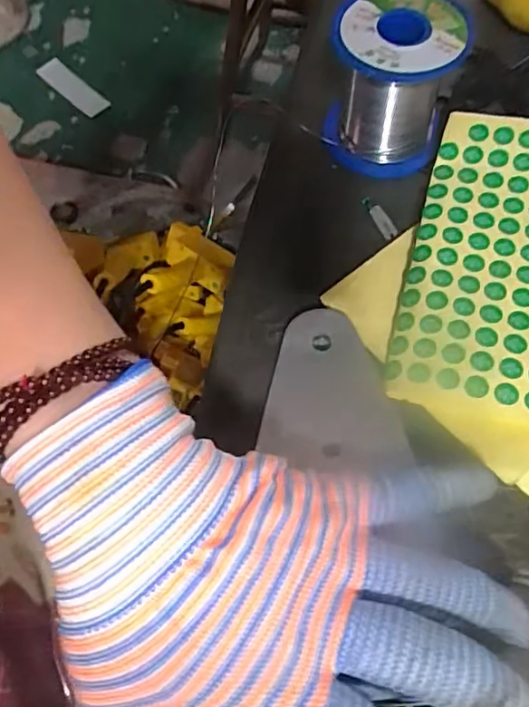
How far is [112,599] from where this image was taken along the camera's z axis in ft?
0.53

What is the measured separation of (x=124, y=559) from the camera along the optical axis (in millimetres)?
161

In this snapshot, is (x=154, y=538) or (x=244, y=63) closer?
(x=154, y=538)

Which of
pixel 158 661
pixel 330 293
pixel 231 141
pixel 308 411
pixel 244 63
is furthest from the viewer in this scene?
pixel 244 63

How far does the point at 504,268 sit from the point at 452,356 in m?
0.05

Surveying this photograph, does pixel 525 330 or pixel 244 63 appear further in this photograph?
pixel 244 63

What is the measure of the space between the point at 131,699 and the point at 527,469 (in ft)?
0.55

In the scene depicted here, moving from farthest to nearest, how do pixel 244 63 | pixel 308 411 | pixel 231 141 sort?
1. pixel 244 63
2. pixel 231 141
3. pixel 308 411

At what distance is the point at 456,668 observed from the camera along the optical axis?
6.31 inches

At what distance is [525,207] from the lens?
27.3cm

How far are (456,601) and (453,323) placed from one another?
0.12m

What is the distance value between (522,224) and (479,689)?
0.661 feet

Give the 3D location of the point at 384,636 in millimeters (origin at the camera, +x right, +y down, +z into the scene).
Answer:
(36, 84, 166)

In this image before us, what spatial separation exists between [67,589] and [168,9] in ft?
6.22

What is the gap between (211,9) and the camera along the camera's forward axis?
1.70 meters

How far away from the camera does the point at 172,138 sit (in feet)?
4.54

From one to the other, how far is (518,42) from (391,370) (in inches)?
9.98

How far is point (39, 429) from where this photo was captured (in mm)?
166

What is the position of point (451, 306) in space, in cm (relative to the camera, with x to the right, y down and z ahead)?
(8.4, -2.1, 25.4)

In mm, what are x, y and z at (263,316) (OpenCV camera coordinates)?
(-1, -18, 281)

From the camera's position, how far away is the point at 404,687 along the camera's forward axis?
16.2 centimetres

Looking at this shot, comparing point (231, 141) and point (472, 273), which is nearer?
point (472, 273)

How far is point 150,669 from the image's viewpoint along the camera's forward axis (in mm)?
162
